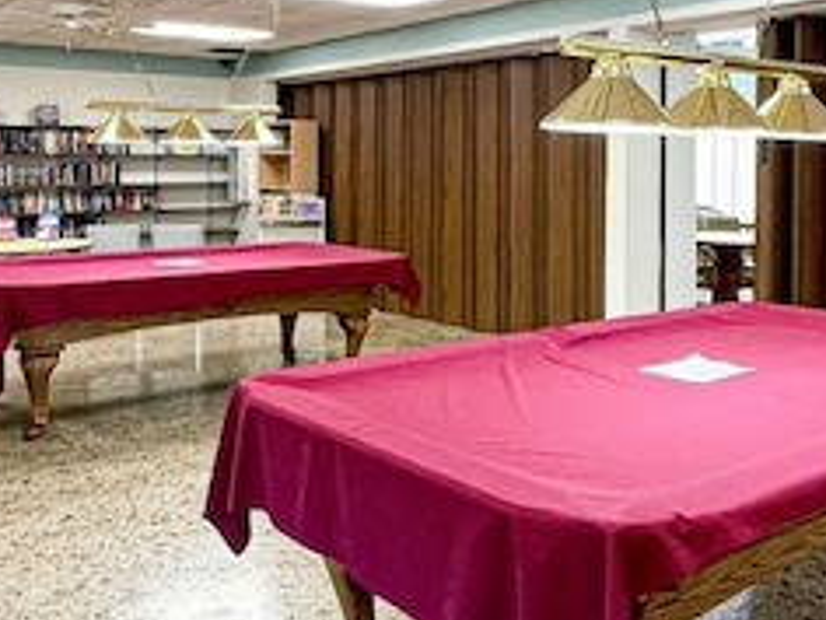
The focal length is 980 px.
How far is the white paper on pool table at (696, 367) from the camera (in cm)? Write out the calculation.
Endpoints: (647, 365), (749, 373)
True size ≈ 32.0 cm
Size in the image = sqrt((749 - 647)^2 + (373 - 365)^2) = 102 px
Distance = focal length * true size / size in the image = 980 * 32.0 / 102 = 307.5 cm
